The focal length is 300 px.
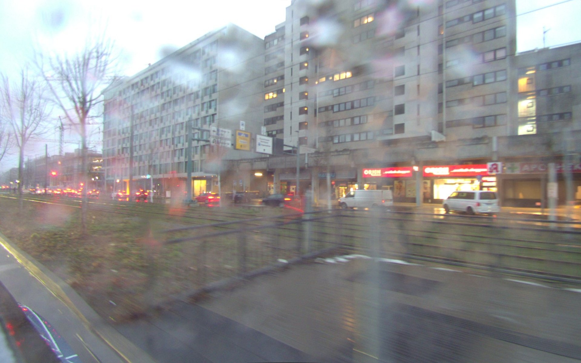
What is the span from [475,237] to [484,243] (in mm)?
1183

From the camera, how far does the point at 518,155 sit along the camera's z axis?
2635cm

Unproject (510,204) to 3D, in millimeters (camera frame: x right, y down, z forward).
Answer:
(23979, 2485, 32321)

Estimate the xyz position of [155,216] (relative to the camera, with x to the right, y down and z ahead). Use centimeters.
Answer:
(-687, 185, 1597)

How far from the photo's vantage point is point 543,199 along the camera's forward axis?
1214 inches

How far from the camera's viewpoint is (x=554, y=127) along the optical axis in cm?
1138

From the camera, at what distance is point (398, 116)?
145ft

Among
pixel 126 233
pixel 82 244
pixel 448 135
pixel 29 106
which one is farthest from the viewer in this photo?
pixel 448 135

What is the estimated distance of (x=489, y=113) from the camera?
38.8 metres

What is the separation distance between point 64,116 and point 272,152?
24.8 meters

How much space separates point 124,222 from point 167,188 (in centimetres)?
6576

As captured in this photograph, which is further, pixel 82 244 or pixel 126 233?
pixel 126 233

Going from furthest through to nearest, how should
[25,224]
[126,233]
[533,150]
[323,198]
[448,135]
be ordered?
1. [323,198]
2. [448,135]
3. [533,150]
4. [25,224]
5. [126,233]

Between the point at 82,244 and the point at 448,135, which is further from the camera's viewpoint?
the point at 448,135

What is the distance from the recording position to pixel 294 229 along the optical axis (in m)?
11.0

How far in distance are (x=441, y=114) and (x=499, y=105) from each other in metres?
6.82

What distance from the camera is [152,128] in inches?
2953

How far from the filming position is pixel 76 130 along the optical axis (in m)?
8.45

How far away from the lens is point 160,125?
7272cm

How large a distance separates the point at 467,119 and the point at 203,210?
36769mm

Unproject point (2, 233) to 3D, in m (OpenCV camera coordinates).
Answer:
(-8.63, 1.57, 9.18)

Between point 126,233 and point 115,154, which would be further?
point 115,154

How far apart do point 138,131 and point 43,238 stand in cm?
8006
